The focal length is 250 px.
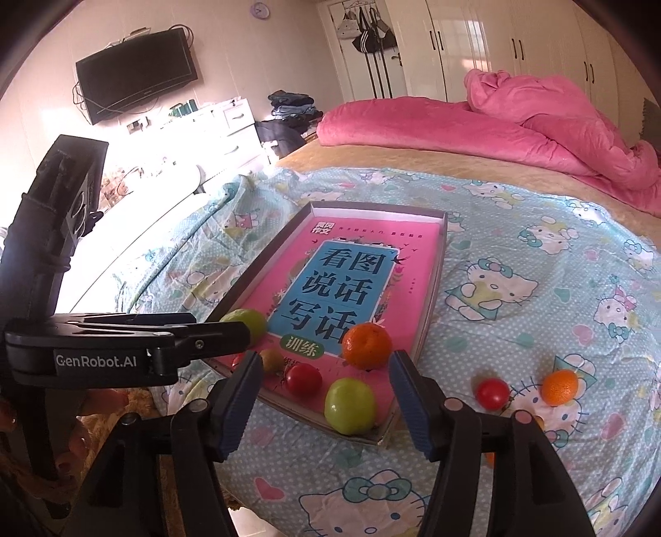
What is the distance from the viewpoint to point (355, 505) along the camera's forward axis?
143mm

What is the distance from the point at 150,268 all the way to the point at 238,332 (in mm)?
495

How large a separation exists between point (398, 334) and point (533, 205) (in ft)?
1.267

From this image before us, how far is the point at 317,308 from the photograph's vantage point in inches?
11.14

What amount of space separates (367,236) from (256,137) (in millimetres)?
1472

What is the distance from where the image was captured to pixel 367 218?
0.380 metres

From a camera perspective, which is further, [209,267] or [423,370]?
[209,267]

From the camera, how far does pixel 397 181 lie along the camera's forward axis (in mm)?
458

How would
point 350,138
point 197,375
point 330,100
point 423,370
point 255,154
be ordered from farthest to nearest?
point 330,100
point 255,154
point 350,138
point 197,375
point 423,370

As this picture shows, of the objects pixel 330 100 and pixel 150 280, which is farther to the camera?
pixel 330 100

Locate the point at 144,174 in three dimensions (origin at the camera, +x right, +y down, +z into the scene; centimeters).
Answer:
(-95.0, -59.6, 96.4)

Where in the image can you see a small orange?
(560, 387)

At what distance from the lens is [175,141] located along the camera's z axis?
3.345ft

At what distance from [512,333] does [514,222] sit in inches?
8.87

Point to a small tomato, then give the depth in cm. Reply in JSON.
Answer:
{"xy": [493, 393], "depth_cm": 16.4}

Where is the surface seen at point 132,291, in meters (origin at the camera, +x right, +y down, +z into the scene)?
(-0.412, 0.005, 0.420)

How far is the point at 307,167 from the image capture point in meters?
0.658

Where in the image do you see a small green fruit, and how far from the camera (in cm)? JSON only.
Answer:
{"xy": [350, 406], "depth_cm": 16.3}

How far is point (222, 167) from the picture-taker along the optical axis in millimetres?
1248

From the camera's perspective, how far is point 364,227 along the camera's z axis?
370mm
